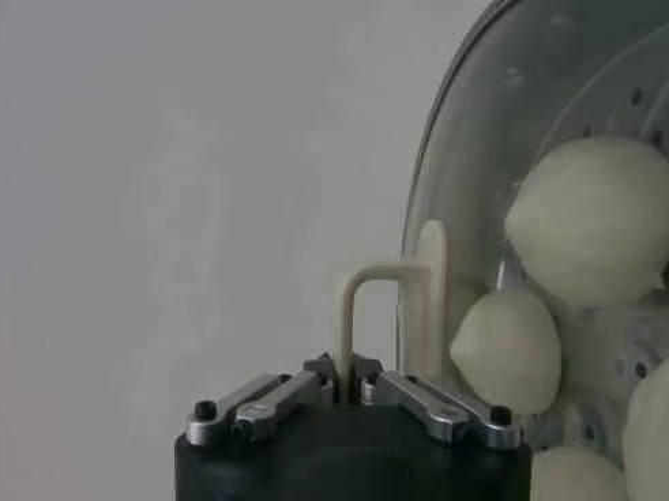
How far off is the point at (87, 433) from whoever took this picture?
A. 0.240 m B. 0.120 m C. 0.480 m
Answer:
C. 0.480 m
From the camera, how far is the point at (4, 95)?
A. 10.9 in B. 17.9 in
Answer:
B. 17.9 in
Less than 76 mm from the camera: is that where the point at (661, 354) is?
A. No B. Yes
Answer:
A. No
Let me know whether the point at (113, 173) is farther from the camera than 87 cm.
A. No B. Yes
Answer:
A. No
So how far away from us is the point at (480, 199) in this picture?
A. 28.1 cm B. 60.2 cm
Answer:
A. 28.1 cm
